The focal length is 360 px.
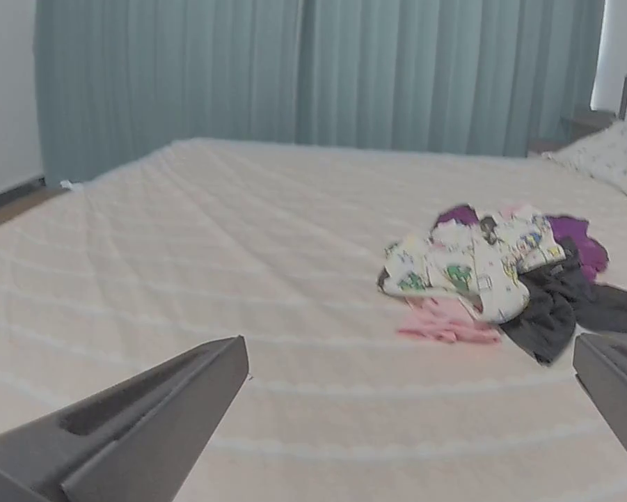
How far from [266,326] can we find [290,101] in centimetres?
145.4

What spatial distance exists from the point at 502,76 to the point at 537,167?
24.17 inches

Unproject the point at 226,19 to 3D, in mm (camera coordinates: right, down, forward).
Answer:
(-485, -1099, 1570)

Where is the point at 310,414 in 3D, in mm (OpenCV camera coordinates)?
(-8, 164, 365)

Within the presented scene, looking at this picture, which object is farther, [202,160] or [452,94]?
[452,94]

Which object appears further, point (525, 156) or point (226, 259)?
point (525, 156)

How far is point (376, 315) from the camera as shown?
1.644 ft

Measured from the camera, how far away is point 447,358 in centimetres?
41.8

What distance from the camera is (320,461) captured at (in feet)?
1.041

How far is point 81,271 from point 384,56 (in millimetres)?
1539

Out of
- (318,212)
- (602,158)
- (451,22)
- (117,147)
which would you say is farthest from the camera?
(117,147)

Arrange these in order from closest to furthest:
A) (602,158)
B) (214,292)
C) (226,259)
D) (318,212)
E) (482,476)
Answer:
1. (482,476)
2. (214,292)
3. (226,259)
4. (318,212)
5. (602,158)

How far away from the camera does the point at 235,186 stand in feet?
3.194

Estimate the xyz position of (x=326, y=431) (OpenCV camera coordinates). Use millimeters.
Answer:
(6, 175, 347)

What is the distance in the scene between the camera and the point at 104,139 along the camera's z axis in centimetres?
195.3

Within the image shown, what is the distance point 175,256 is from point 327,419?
0.404 metres

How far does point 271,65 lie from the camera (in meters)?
1.632

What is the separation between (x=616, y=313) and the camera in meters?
0.390

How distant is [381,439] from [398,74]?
1.649m

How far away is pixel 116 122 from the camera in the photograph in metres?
1.897

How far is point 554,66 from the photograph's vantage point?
56.73 inches

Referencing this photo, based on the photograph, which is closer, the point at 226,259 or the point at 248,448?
the point at 248,448

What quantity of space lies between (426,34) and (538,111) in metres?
0.760
